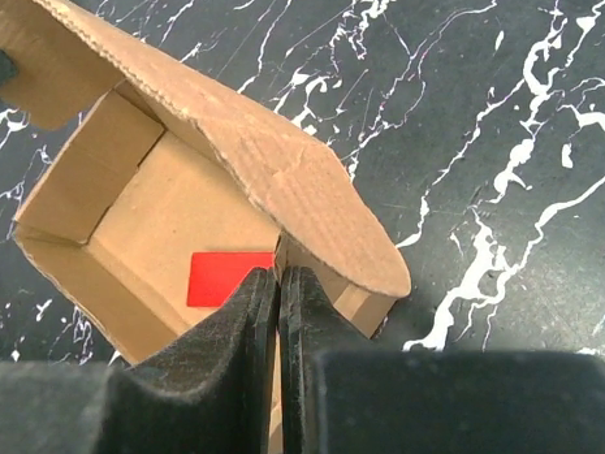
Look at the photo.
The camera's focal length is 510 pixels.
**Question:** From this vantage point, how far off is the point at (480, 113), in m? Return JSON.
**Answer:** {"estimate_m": 0.250}

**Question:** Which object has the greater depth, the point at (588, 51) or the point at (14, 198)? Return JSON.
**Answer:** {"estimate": "point at (14, 198)"}

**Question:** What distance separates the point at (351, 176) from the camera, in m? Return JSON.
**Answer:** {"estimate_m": 0.268}

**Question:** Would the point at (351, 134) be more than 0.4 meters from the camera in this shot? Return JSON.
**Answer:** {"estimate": false}

